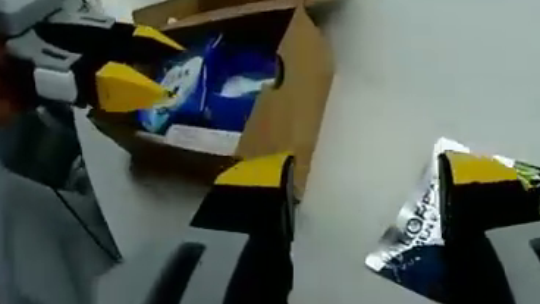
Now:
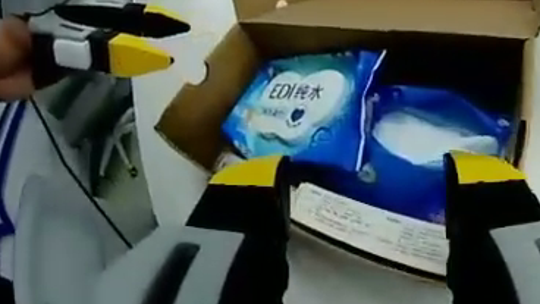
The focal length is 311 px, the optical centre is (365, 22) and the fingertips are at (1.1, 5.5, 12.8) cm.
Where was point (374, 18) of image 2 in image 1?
[223, 16]
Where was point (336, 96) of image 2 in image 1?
[197, 71]
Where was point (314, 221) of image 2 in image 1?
[172, 142]
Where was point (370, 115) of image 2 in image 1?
[210, 76]
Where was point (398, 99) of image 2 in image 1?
[230, 64]
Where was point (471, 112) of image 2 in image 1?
[269, 64]
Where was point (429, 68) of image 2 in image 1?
[251, 42]
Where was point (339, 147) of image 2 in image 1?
[193, 100]
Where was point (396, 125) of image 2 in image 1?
[233, 82]
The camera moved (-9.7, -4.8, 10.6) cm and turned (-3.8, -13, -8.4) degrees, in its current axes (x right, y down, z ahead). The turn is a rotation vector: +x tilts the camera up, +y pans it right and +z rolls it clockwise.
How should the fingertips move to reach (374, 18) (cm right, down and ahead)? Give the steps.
Match in image 1: (223, 16)
Lens distortion: too large to triangulate
Estimated depth: about 27.8 cm
Right of the camera = (x - centre x) * depth / focal length = (374 - 365) * 27.8 / 311 = 0.8 cm
Down from the camera = (y - centre y) * depth / focal length = (18 - 22) * 27.8 / 311 = -0.4 cm
From the fingertips = (right, down, depth) - fingertips = (0.8, -0.4, 27.8) - (1.1, 5.5, 12.8) = (-0.3, -5.9, 15.0) cm
Between the fingers? no
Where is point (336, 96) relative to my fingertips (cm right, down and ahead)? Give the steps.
Match in image 1: (197, 71)
Lens distortion: noticeable, but triangulation still works here
Without the rotation = (197, 71) rotated by (3.8, 13, 8.4) degrees = (277, 29)
Parallax in y = 29 - 96 = -67 px
Pixels from centre = 29 - 22 = 7 px
Depth = (focal length * move down - pixels from centre * move ahead) / parallax = (311 * (-4.8) - 7 * 10.6) / (-67) = (-1492.8 - 74.2) / (-67) = -1567 / (-67) = 23.4 cm
Right of the camera: about -2.2 cm
Down from the camera: about 5.7 cm
From the fingertips = (right, down, depth) - fingertips = (-2.2, 5.7, 23.4) - (1.1, 5.5, 12.8) = (-3.3, 0.2, 10.6) cm
Between the fingers? no
